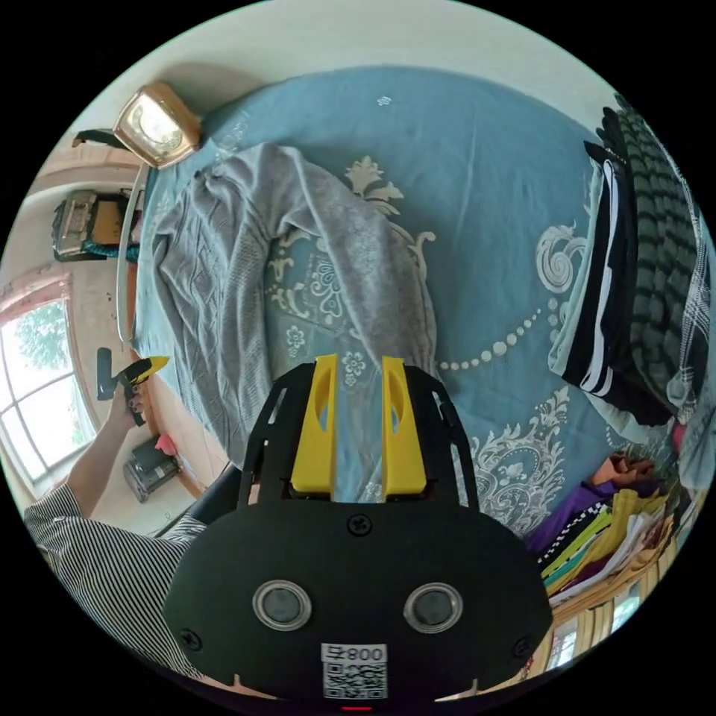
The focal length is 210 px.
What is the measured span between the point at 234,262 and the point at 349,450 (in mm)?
501

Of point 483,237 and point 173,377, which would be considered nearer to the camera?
point 483,237

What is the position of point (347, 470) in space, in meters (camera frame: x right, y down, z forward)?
(-0.035, 0.255, 0.477)

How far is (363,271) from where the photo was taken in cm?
31.7

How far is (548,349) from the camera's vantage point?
270 mm

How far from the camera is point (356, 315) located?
33.2 cm

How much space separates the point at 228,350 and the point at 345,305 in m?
0.323

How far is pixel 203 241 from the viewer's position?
0.428 m

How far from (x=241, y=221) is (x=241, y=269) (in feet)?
0.394

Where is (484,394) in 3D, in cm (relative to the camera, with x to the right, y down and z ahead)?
(21.2, 4.9, 32.8)

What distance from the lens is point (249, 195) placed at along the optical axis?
1.128 feet

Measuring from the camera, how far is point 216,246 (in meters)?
0.415

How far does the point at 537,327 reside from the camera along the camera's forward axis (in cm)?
27.0

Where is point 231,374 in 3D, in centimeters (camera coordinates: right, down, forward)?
(-34.0, 2.2, 49.3)

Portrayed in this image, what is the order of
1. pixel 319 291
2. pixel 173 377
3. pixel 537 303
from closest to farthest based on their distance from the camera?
1. pixel 537 303
2. pixel 319 291
3. pixel 173 377

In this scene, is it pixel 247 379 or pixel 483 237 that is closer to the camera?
pixel 483 237

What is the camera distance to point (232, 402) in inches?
21.01

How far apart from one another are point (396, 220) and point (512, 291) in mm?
217

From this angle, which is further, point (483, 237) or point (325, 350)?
point (325, 350)

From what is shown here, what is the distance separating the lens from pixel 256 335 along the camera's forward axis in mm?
435

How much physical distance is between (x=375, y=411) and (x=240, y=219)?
52.2cm

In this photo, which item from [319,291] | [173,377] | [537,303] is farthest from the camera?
[173,377]

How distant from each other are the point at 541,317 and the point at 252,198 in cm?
60.9
